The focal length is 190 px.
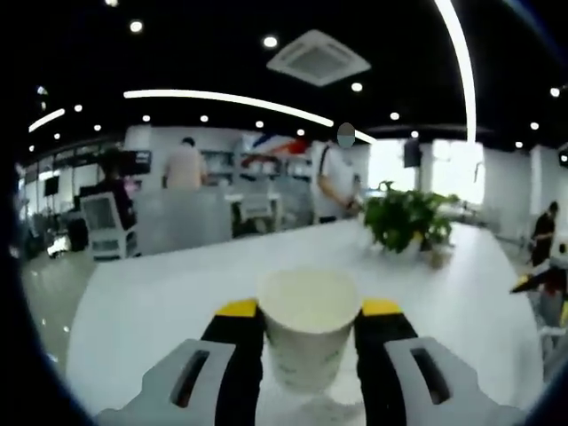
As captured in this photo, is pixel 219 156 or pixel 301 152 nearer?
pixel 219 156

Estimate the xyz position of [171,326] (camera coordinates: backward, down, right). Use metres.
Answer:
(-0.272, 0.223, -0.271)

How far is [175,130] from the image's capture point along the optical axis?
137.78 inches

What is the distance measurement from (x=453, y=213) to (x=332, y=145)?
2.363 meters

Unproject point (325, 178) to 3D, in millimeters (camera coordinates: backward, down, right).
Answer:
(-1391, -295, 169)

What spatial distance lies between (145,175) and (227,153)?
2.835m

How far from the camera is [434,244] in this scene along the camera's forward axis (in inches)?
22.45

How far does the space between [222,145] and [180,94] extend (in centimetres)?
232.7

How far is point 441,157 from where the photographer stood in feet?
13.357

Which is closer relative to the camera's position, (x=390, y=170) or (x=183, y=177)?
(x=183, y=177)

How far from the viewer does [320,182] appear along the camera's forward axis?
1.408 metres

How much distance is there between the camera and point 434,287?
1.457 feet

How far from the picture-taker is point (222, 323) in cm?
7.8

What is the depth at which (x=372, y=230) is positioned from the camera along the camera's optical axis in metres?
0.660

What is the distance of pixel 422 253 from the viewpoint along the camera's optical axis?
2.098 ft

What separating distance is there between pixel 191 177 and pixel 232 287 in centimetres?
175.8

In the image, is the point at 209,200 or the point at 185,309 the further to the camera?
the point at 209,200

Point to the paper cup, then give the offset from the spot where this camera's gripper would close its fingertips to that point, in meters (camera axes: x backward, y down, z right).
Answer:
(308,334), offset (0.052, 0.001, 0.005)
